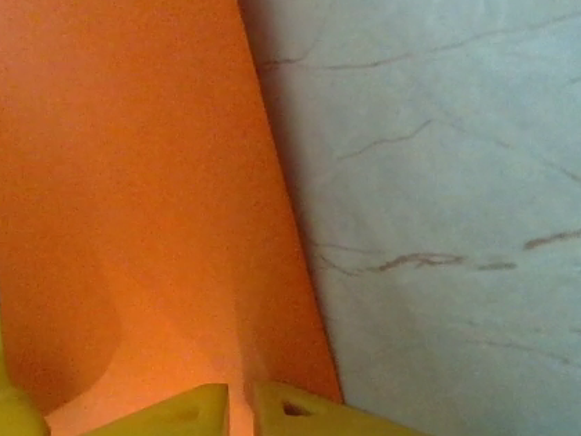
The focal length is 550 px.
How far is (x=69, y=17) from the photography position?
89mm

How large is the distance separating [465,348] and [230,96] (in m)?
0.042

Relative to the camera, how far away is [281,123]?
0.230 feet

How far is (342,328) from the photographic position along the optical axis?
76 mm

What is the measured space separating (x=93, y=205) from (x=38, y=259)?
29 millimetres

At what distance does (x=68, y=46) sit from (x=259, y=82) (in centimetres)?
4.3

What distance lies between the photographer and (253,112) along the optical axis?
0.232 feet

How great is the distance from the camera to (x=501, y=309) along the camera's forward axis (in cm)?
5.8

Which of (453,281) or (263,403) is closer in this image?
(453,281)

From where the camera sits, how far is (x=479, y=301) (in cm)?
6.0

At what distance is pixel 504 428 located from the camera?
63 mm

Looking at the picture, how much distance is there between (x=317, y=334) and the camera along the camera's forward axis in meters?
0.077

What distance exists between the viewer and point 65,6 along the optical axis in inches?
3.47

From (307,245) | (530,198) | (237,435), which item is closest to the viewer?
(530,198)

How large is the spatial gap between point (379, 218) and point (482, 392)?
23 mm

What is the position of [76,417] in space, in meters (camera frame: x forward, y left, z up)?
(0.135, 0.055, -0.051)

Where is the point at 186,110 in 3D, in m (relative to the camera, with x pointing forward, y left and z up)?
(0.078, 0.015, 0.016)

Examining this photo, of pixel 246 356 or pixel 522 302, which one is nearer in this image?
pixel 522 302

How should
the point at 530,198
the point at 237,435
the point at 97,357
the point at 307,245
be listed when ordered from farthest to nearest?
the point at 97,357 > the point at 237,435 > the point at 307,245 > the point at 530,198

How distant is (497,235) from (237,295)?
0.140ft

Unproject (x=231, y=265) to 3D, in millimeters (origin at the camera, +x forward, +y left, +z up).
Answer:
(84, 9, -7)

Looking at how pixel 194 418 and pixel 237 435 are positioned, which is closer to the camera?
pixel 194 418

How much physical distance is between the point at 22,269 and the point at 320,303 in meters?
0.081
